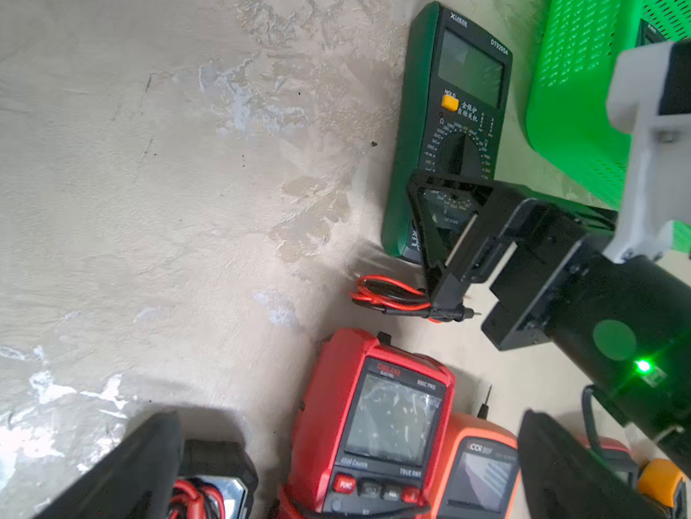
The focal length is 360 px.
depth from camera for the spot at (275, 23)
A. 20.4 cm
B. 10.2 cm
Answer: A
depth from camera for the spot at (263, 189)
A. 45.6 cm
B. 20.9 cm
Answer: B
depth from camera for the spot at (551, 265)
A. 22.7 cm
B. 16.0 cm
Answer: B
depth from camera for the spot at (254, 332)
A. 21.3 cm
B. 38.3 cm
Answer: A
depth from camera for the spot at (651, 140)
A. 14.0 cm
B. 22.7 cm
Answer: A
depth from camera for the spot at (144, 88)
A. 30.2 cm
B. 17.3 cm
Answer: B
